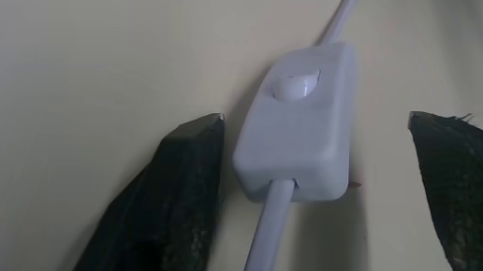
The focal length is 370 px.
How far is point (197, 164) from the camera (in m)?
0.08
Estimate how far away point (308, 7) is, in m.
0.16
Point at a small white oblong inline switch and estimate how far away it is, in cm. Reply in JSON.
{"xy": [290, 89], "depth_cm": 9.6}
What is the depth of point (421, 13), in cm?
19.6
